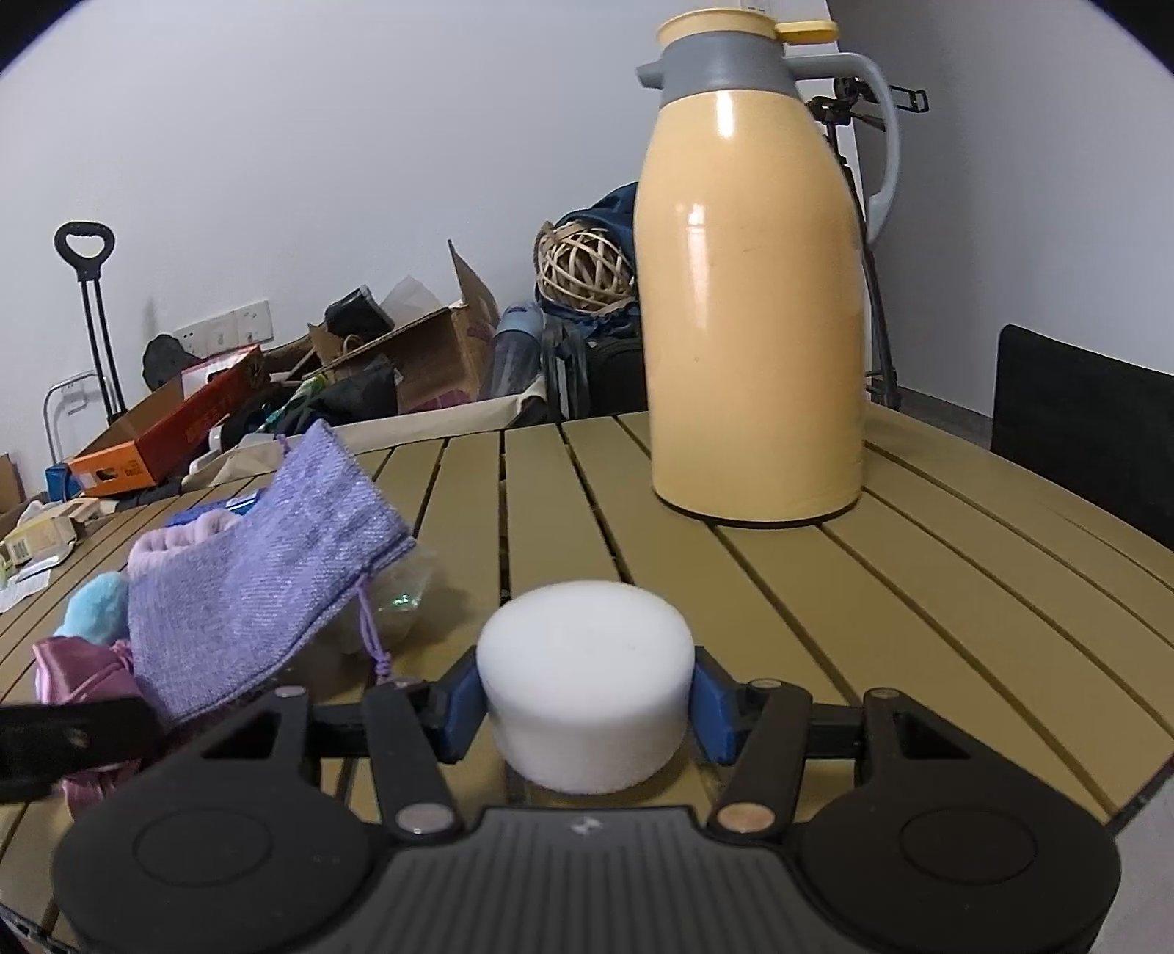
What's the camera's distance to the tall cream thermos jug? Answer in a sentence.

The range from the camera to the tall cream thermos jug is 25.8 cm.

Tell me the width of the white foam puck in the real world. Answer in a sentence.

To fit around the white foam puck, the fingers should spread 4.7 cm.

Who's closer to the camera, the slatted table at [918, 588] or the white foam puck? Answer in a sentence.

Of the slatted table and the white foam puck, nearest the camera position is the white foam puck.

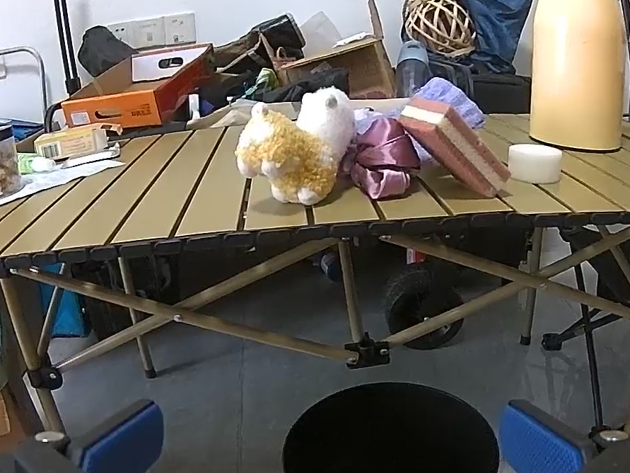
What's the camera's distance to the black round bin? Answer in a sentence.

The range from the camera to the black round bin is 64.7 cm.

